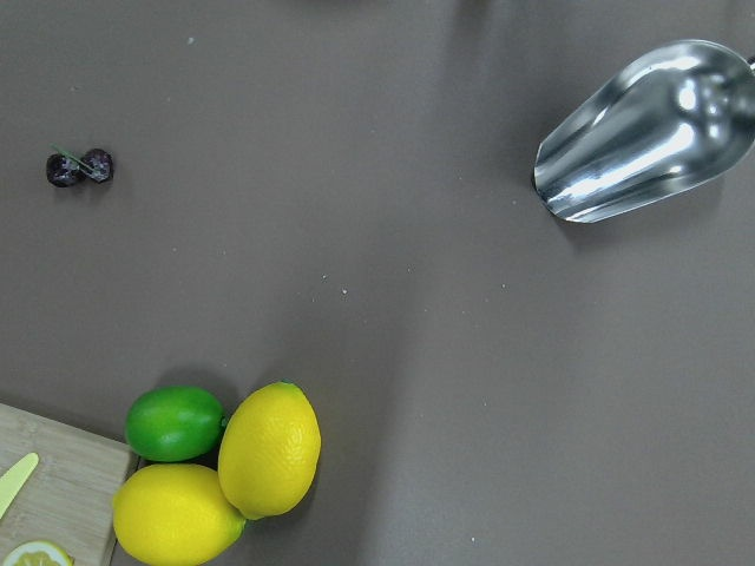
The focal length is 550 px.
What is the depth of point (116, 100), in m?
0.453
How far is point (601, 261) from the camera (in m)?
0.396
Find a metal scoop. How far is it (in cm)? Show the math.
Location: (669, 123)
Endpoints: (620, 72), (675, 193)
Size in the image = √((675 − 620)² + (193 − 72)²) = 133 px
True size ≈ 9.4 cm
Depth = focal length × true size ÷ size in the image = 550 × 9.4 ÷ 133 = 38.9 cm
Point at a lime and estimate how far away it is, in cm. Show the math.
Location: (174, 423)
Endpoints: (126, 423), (223, 423)
Size in the image = 223 − 126 = 97 px
True size ≈ 6.5 cm
Depth = focal length × true size ÷ size in the image = 550 × 6.5 ÷ 97 = 36.9 cm
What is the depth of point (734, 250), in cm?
38.7
